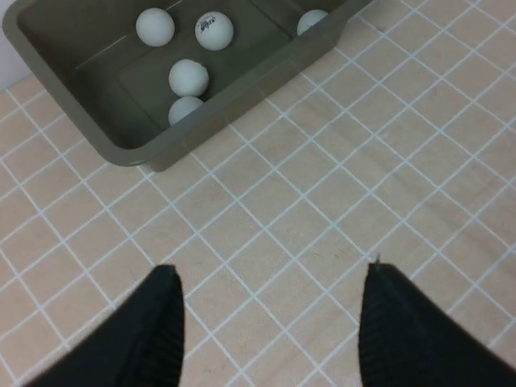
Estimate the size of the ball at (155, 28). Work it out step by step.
Actual size ≈ 4.0 cm
Opposite edges: (155, 8), (155, 46)
Size in pixels = 46 − 8 = 38 px
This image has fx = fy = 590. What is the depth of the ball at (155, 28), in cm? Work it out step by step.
Distance = focal length × actual size / size in pixels = 590 × 4.0 / 38 = 62.1 cm
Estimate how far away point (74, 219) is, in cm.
55.3
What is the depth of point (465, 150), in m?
0.558
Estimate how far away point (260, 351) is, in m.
0.484
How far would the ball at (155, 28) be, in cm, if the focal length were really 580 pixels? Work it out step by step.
Distance = focal length × actual size / size in pixels = 580 × 4.0 / 38 = 61.1 cm
